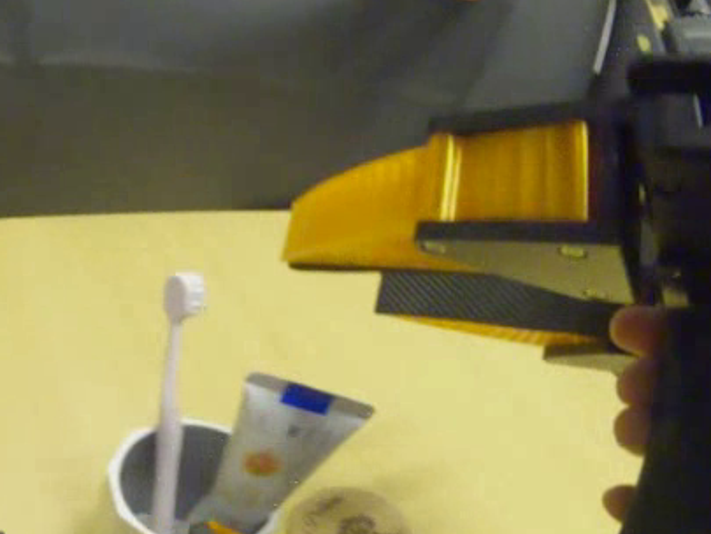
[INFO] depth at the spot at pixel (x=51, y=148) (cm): 55.5
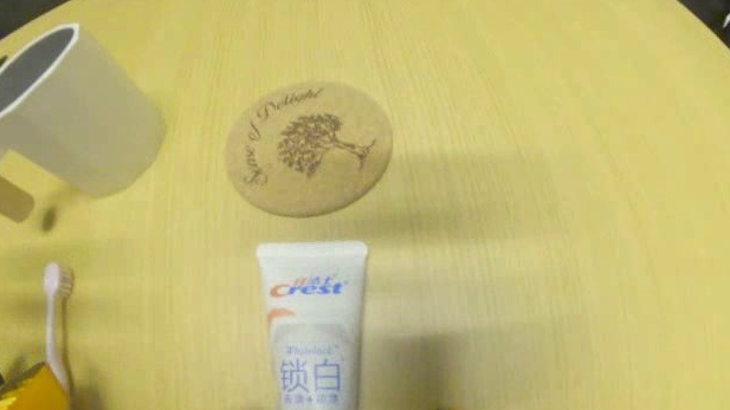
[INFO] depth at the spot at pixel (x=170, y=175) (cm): 20.2
